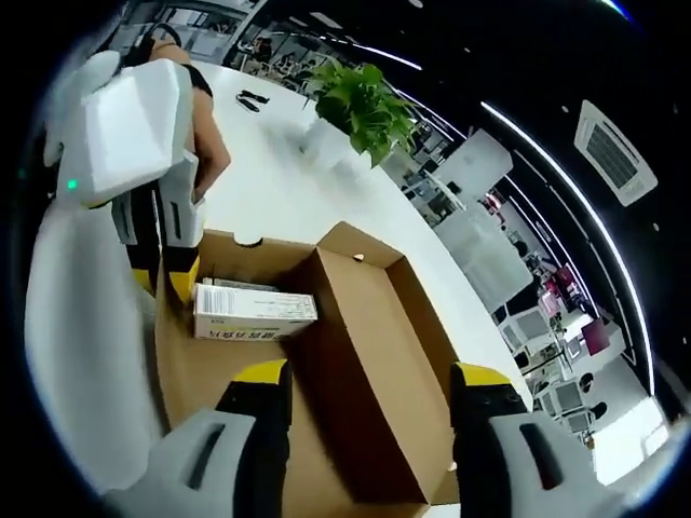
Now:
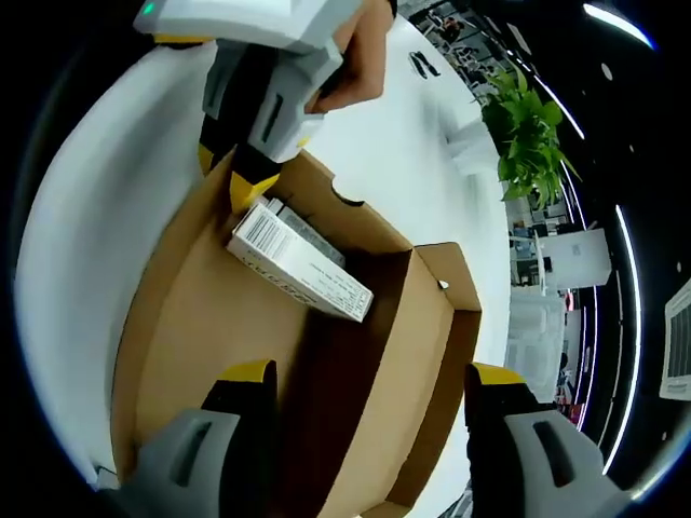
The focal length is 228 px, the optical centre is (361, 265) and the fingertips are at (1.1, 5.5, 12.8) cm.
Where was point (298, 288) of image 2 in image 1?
[260, 326]
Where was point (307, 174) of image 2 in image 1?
[215, 244]
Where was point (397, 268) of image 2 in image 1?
[315, 267]
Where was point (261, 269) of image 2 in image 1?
[228, 332]
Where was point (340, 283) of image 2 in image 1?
[283, 302]
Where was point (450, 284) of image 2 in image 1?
[364, 253]
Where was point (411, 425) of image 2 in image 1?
[423, 370]
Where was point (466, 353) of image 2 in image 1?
[416, 289]
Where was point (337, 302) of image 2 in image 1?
[290, 315]
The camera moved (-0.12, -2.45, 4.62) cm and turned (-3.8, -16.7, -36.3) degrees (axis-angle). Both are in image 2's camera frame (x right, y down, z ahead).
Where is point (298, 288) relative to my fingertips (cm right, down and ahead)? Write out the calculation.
Same point in image 1: (260, 326)
Lens distortion: too large to triangulate
Depth by eye ~ 16.6 cm
Right of the camera ~ -4.7 cm
Down from the camera ~ 1.8 cm
Offset = (right, down, depth) - fingertips = (-4.7, 1.8, 16.6) - (1.1, 5.5, 12.8) = (-5.8, -3.7, 3.8) cm
Between the fingers? no
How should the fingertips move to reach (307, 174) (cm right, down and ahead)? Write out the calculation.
Same point in image 1: (215, 244)
Lens distortion: too large to triangulate
Depth by eye ~ 14.7 cm
Right of the camera ~ -3.8 cm
Down from the camera ~ -6.4 cm
Offset = (right, down, depth) - fingertips = (-3.8, -6.4, 14.7) - (1.1, 5.5, 12.8) = (-4.9, -11.9, 1.9) cm
Between the fingers? no
